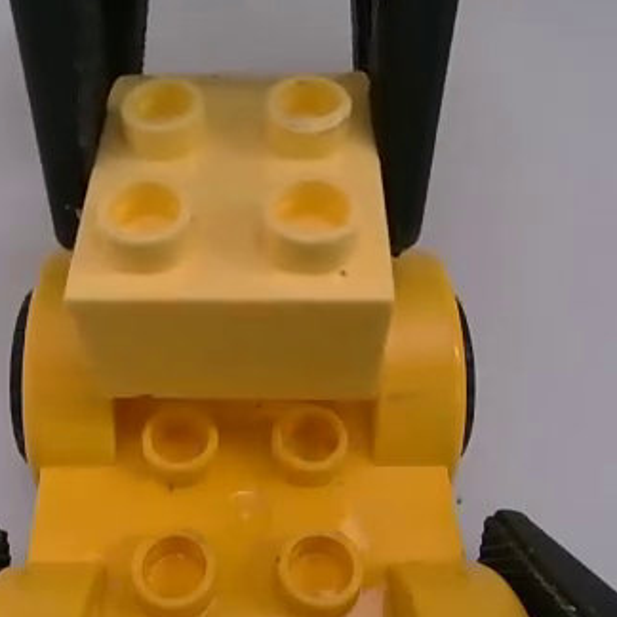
sideways offset of the paler yellow block at pixel <235, 345> from fingertips	Left: 1 millimeter
